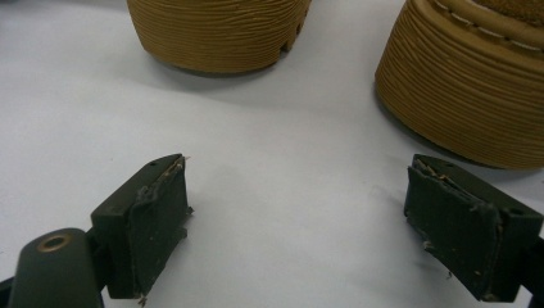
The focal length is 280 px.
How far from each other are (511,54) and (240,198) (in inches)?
3.88

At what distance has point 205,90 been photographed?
138mm

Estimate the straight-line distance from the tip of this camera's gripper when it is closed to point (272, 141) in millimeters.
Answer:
17

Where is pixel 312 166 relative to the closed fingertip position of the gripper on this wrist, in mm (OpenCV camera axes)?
(8, -1, 3)

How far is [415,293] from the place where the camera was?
0.293 feet

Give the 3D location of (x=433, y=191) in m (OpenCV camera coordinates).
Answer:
(0.044, 0.010, 0.075)

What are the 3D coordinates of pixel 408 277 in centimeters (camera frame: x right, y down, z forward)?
(4.5, 4.1, 9.2)

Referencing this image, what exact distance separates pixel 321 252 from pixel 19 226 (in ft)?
0.357

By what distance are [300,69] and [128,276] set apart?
0.396 feet

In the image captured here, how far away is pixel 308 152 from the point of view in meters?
0.119

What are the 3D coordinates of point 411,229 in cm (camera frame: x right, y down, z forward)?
(5.1, 2.7, 10.1)

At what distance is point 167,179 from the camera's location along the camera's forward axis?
0.075 metres

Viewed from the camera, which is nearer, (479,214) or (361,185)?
(479,214)

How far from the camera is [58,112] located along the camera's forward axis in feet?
0.427

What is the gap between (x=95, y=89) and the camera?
0.455 feet

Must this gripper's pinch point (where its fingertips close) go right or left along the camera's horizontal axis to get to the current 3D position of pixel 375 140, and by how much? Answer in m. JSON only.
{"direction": "right", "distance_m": 0.037}

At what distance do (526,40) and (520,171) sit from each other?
0.198 feet

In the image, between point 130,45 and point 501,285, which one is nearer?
point 501,285

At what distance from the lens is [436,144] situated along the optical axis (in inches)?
4.43

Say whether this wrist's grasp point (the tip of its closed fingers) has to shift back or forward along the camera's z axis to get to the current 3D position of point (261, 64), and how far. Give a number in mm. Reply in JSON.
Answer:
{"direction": "forward", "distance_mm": 24}

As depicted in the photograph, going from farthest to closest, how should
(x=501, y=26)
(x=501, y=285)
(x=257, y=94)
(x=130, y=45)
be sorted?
(x=130, y=45) > (x=257, y=94) > (x=501, y=26) > (x=501, y=285)

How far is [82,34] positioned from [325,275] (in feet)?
0.608

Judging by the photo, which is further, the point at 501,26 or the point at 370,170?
the point at 370,170

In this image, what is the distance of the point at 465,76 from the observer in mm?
92

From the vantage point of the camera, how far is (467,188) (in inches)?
2.64

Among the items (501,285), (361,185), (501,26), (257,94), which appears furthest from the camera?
(257,94)
